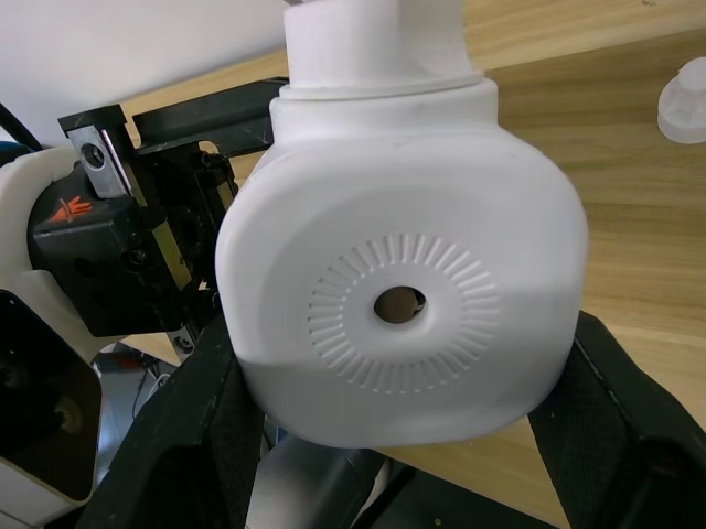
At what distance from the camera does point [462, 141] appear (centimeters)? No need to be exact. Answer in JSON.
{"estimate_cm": 6}
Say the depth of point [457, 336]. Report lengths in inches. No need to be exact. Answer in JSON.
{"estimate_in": 3}
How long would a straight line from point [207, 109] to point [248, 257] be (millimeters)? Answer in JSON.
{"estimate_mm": 51}
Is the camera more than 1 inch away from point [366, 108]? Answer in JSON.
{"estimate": true}
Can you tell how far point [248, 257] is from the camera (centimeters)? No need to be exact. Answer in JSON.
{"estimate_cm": 6}
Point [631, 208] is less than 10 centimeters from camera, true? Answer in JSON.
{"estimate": false}
